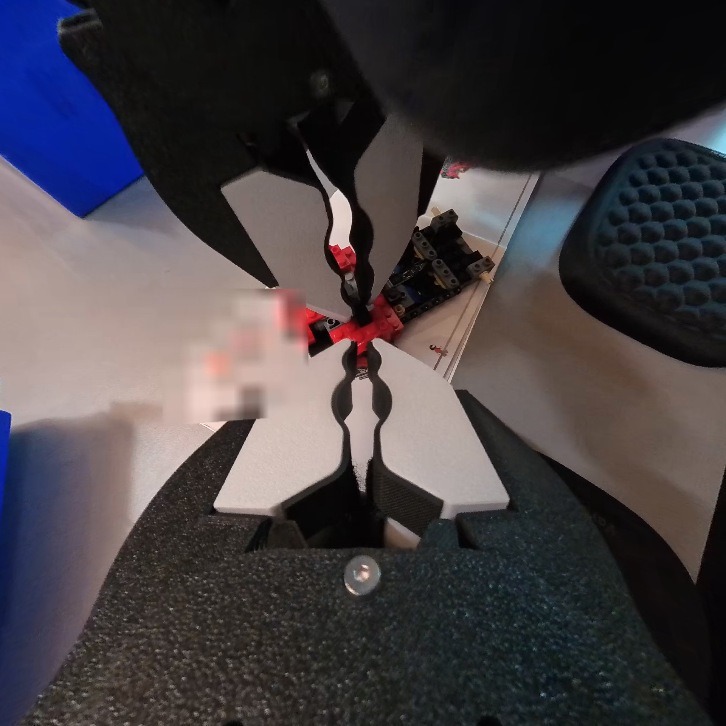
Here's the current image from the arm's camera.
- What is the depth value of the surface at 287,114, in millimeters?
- It's about 72 mm away.
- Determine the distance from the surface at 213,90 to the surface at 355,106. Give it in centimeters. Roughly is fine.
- ~5 cm
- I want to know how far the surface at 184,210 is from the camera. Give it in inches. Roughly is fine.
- It's roughly 3 in from the lens.
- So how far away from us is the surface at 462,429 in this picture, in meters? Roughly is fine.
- Looks like 0.08 m.
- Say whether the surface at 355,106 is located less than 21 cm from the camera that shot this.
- yes
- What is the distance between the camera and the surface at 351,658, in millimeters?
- Maybe 41 mm.
